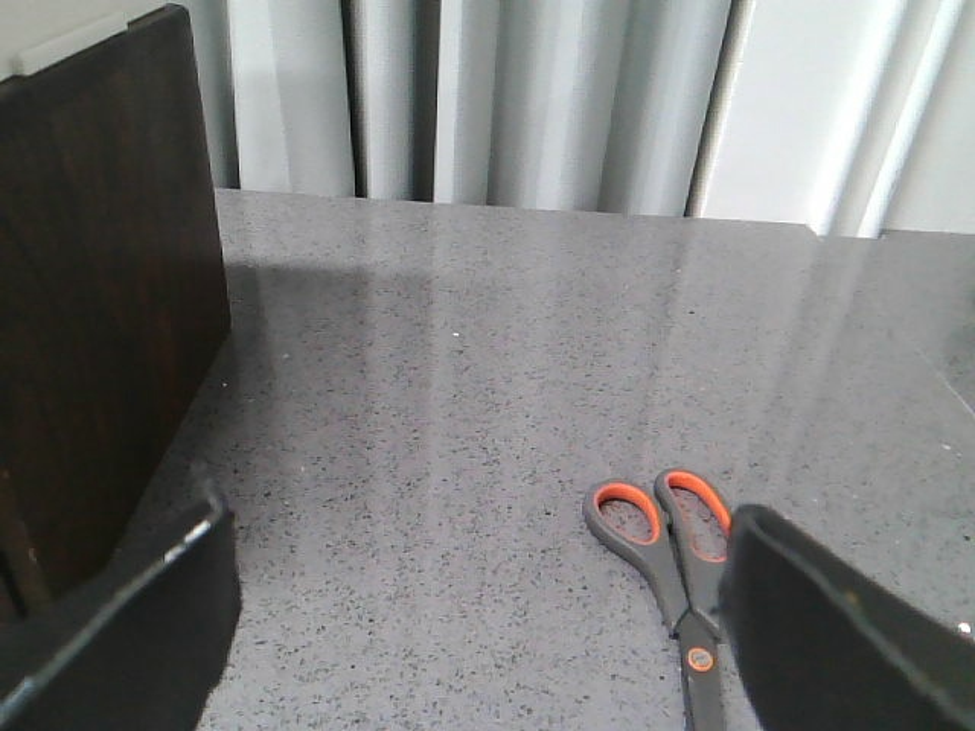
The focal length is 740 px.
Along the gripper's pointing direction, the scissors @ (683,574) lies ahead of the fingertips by 19.8 cm.
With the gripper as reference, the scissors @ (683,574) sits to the right.
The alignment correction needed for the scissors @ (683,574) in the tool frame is 9.3 cm to the right and 15.6 cm down.
